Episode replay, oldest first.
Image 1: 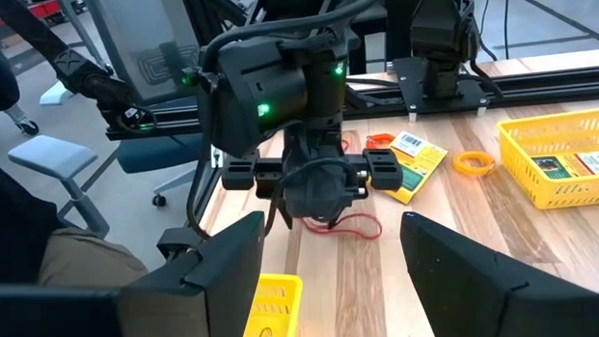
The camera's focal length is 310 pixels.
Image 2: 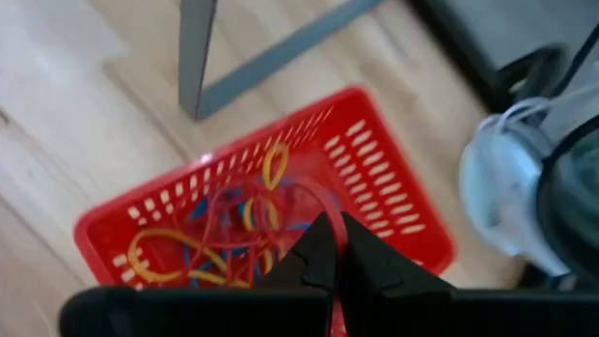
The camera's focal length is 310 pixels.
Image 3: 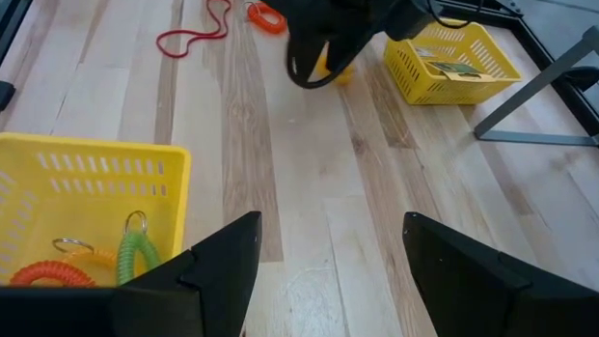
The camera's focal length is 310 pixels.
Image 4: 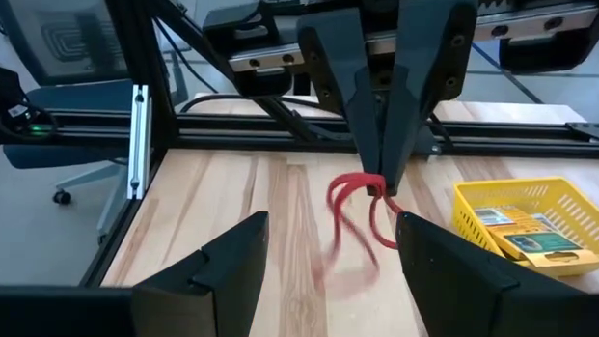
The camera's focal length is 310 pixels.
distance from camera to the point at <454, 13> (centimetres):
12.2
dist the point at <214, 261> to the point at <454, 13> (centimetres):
12.5
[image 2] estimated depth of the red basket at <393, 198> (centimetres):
19.1
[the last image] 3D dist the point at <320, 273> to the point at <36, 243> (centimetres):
149.5
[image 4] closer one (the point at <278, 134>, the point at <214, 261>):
point at <214, 261>
